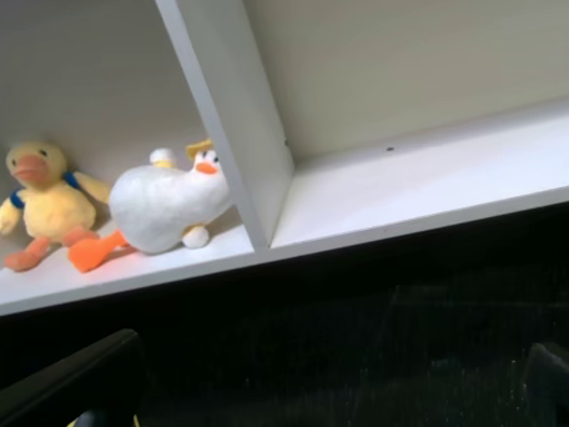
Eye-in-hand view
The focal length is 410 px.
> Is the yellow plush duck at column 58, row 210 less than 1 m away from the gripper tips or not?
Yes
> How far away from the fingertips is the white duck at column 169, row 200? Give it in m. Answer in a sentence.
The white duck at column 169, row 200 lies roughly 0.278 m from the fingertips.
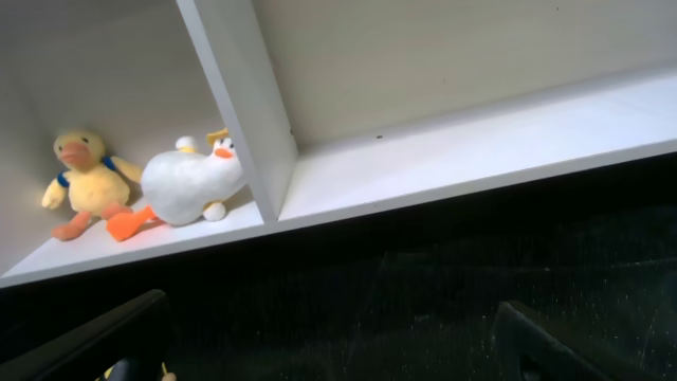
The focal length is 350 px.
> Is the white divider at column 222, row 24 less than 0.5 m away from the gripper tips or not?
Yes
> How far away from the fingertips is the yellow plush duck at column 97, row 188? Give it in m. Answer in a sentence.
The yellow plush duck at column 97, row 188 lies roughly 0.428 m from the fingertips.
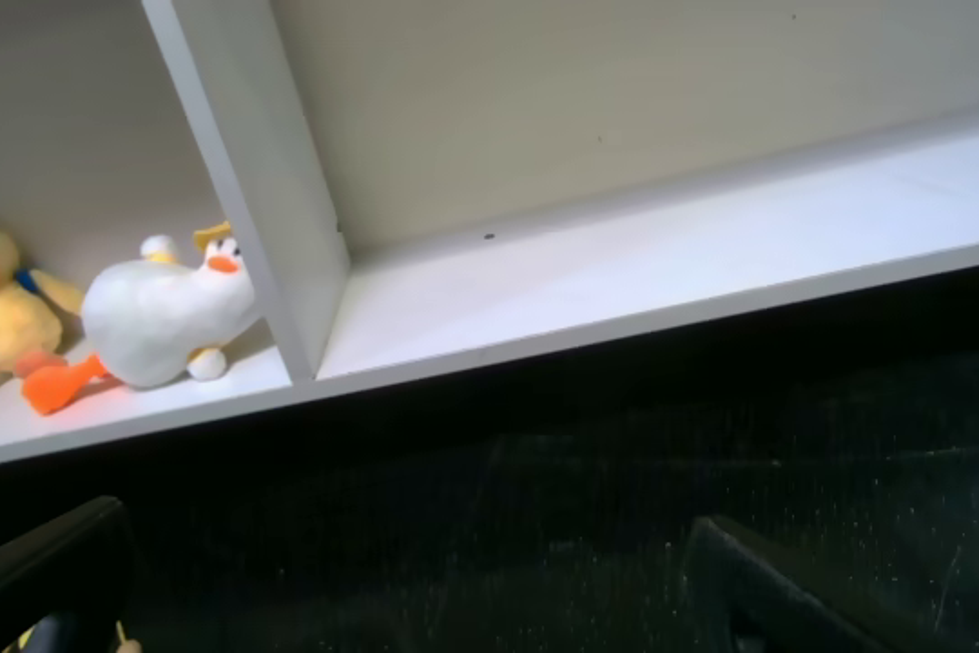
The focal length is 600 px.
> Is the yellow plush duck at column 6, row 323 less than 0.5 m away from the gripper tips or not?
Yes
